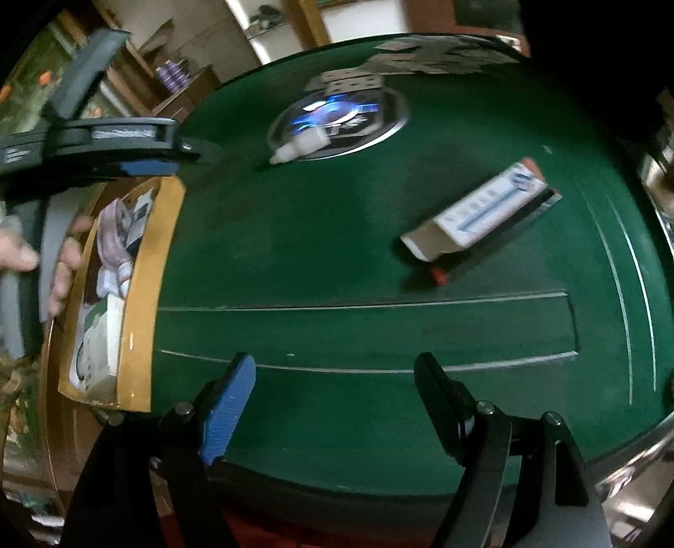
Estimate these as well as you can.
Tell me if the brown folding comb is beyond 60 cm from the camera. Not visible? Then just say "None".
None
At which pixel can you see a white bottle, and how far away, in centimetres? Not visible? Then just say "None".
299,146, 25 cm
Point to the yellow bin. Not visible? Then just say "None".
143,295
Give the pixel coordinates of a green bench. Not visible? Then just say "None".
337,261
